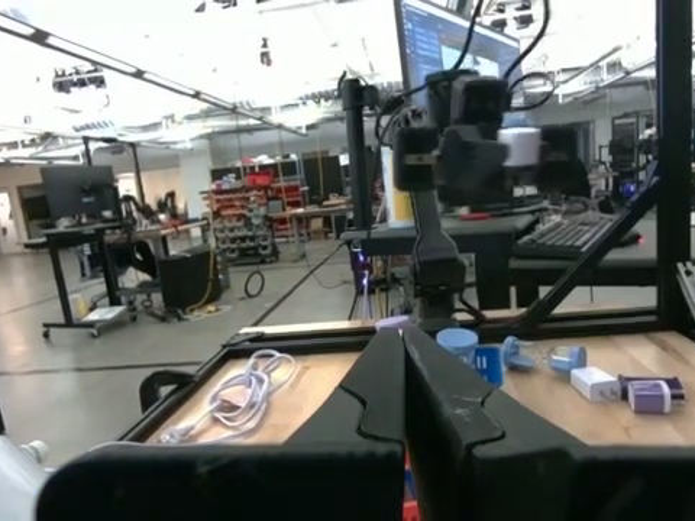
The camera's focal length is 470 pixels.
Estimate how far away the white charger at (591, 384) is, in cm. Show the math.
Physical size ~ 5.3 cm
Edges: (571, 384), (618, 384)
Size in pixels = 618 - 571 = 47 px
Depth = focal length * physical size / size in pixels = 470 * 5.3 / 47 = 53.0 cm
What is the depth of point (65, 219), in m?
3.610
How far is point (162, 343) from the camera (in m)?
3.555
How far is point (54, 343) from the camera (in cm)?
384.3
